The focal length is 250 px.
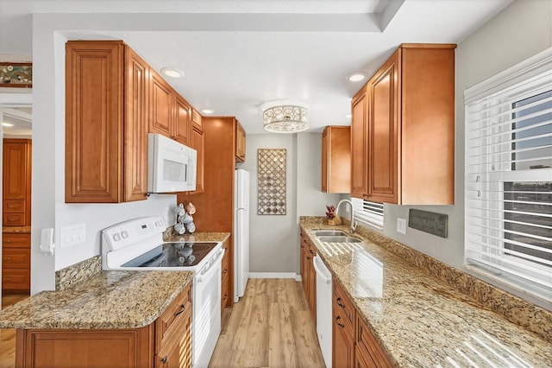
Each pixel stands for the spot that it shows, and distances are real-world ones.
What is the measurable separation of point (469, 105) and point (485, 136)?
0.68ft

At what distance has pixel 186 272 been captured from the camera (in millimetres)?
1687

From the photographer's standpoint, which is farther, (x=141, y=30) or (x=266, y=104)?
(x=266, y=104)

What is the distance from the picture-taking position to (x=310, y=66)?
1.74 meters

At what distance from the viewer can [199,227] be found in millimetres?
3156

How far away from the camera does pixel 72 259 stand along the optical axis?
4.94 feet

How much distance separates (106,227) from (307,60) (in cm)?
182

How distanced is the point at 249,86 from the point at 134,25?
3.02 feet

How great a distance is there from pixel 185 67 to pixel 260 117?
142cm

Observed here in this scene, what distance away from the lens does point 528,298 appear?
40.2 inches

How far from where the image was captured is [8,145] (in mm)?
3393

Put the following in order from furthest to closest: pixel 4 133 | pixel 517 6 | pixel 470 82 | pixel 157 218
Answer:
pixel 4 133
pixel 157 218
pixel 470 82
pixel 517 6

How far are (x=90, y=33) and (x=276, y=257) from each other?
3.56m

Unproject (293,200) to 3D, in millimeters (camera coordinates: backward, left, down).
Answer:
(-4160, -293, 279)

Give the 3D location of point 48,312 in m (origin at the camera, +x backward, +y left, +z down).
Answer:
(-1.17, 1.06, 0.59)

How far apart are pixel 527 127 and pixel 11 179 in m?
5.18

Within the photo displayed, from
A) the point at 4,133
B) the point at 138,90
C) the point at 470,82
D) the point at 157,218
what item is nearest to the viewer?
the point at 470,82

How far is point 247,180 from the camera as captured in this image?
145 inches

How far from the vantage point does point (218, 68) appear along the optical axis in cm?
178

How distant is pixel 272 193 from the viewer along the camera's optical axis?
4.16m

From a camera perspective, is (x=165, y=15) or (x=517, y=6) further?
(x=165, y=15)

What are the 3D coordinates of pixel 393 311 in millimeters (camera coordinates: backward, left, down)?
(-1124, -527, 570)

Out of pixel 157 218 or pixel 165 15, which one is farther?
pixel 157 218
